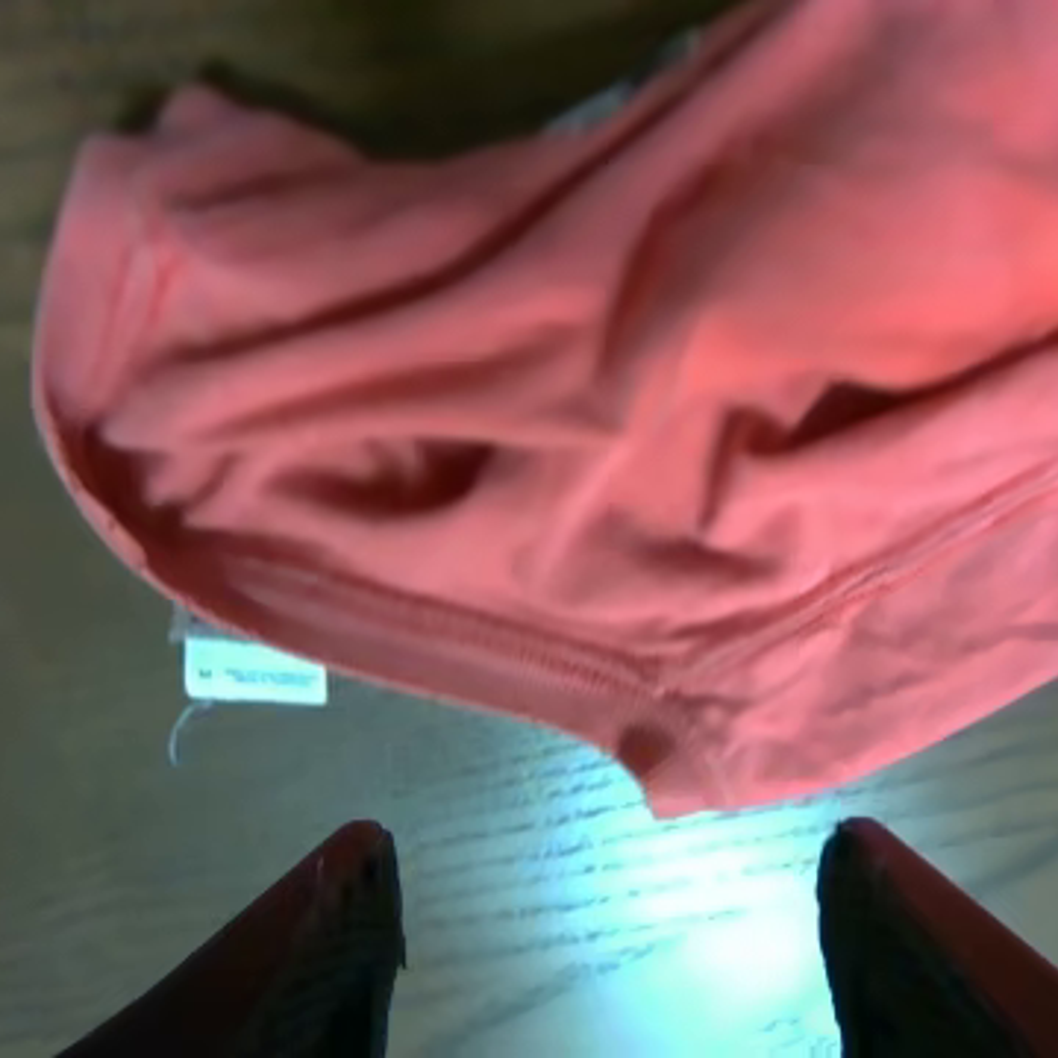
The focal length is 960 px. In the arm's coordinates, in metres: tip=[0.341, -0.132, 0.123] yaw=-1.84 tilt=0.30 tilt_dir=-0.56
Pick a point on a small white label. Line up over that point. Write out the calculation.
Small white label: at (236, 671)
Spot straight below the gripper: (558, 587)
Offset right in the picture ~ -0.076 m
Offset up in the picture ~ -0.023 m
Picture right, in the arm's axes = (cos(yaw), sin(yaw)) = (cos(-1.84), sin(-1.84)) = (-0.266, -0.964)
Picture up, in the arm's axes = (-sin(yaw), cos(yaw)) = (0.964, -0.266)
Move = offset right * picture right + offset up * picture up = -0.076 * (-0.266, -0.964) + (-0.023) * (0.964, -0.266) = (-0.002, 0.079) m
Target = tip + move = (0.341, -0.132) + (-0.002, 0.079) = (0.339, -0.053) m
Distance to move = sqrt((-0.002)**2 + 0.079**2) = 0.079 m
Lined up before moving (within 0.02 m)? 0.079 >= 0.02, so no
